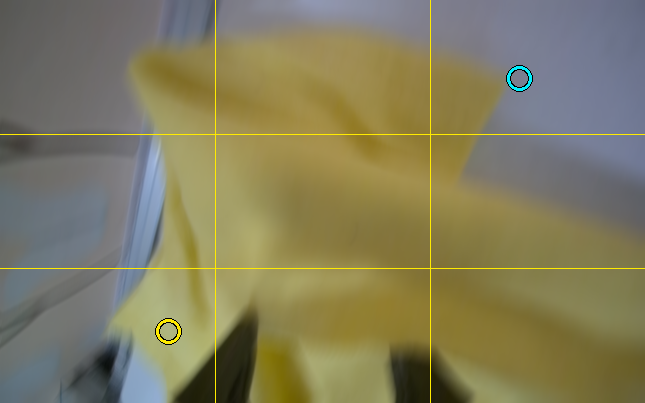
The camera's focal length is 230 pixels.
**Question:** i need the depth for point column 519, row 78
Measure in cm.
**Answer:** Roughly 6.5 cm from the viewpoint.

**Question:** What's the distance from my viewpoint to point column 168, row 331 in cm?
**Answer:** About 16.2 cm.

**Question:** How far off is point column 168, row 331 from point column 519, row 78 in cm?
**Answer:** approx 22.9 cm

